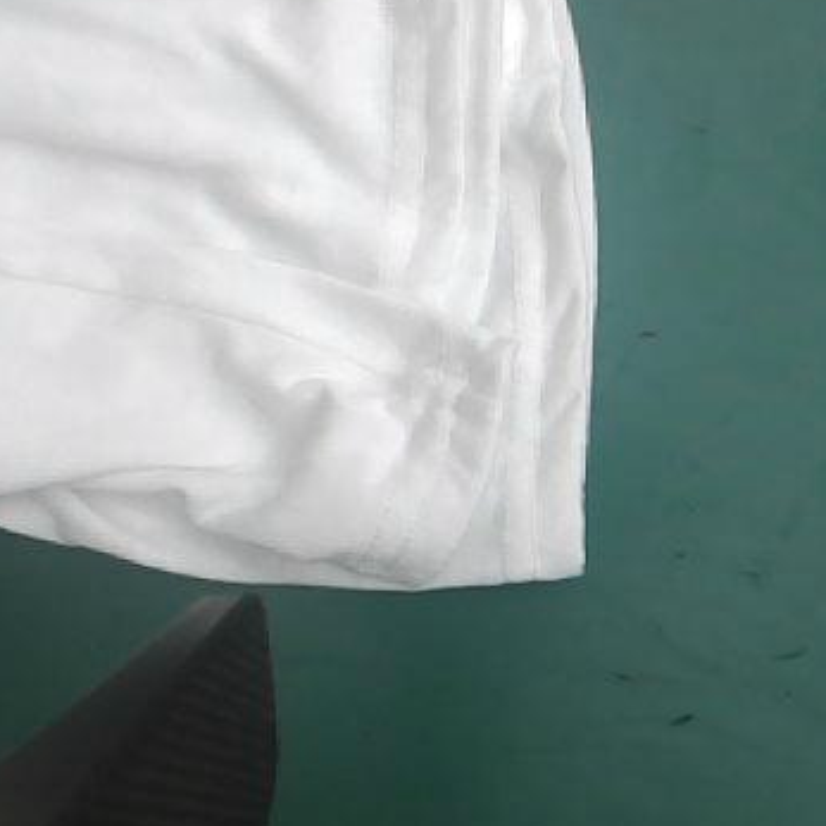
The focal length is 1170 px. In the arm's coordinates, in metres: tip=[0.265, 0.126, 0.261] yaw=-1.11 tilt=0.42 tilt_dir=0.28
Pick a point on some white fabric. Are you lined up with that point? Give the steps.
White fabric: at (191, 229)
Where the gripper would land: (491, 525)
Error right in the picture ≈ -0.076 m
Error up in the picture ≈ 0.072 m
Picture right, in the arm's axes = (cos(yaw), sin(yaw)) = (cos(-1.11), sin(-1.11)) = (0.445, -0.896)
Picture up, in the arm's axes = (-sin(yaw), cos(yaw)) = (0.896, 0.445)
Move = error right × picture right + error up × picture up = -0.076 × (0.445, -0.896) + 0.072 × (0.896, 0.445) = (0.031, 0.100) m
Target = tip + move = (0.265, 0.126) + (0.031, 0.100) = (0.296, 0.226) m
Length of the move = √(0.031² + 0.100²) = 0.105 m
Lined up (within 0.02 m)? 0.105 ≥ 0.02, so no
